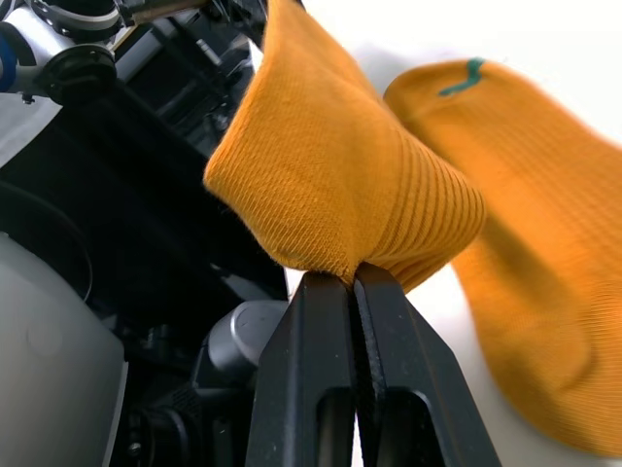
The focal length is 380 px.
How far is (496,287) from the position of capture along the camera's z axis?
14.8 cm

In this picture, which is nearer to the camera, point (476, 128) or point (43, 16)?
point (476, 128)

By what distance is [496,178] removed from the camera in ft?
0.550

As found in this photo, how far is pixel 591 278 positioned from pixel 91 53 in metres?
0.362

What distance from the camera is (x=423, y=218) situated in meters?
0.101

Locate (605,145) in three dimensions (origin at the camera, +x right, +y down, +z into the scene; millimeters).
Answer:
(116, -34, 147)

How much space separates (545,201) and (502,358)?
0.063m

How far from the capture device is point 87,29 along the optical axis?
29.3cm

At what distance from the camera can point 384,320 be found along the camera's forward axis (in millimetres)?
66

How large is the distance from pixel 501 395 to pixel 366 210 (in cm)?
9.2

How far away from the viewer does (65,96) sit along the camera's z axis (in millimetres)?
315

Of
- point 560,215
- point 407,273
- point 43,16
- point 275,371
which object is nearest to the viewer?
point 275,371

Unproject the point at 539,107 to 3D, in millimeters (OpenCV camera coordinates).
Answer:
(106, -57, 174)

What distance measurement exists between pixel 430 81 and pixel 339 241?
0.185m

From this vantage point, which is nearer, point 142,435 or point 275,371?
point 275,371

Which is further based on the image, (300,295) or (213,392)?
(213,392)

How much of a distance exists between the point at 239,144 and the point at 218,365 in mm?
323

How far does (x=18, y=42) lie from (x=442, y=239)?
0.333 m

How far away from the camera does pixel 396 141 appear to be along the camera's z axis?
10.2 centimetres

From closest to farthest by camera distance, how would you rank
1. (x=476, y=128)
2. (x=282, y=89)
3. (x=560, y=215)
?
(x=282, y=89)
(x=560, y=215)
(x=476, y=128)

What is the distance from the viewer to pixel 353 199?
0.087m

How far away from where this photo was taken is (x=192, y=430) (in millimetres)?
317

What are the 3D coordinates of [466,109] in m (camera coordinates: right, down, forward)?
(0.082, -0.064, 0.198)
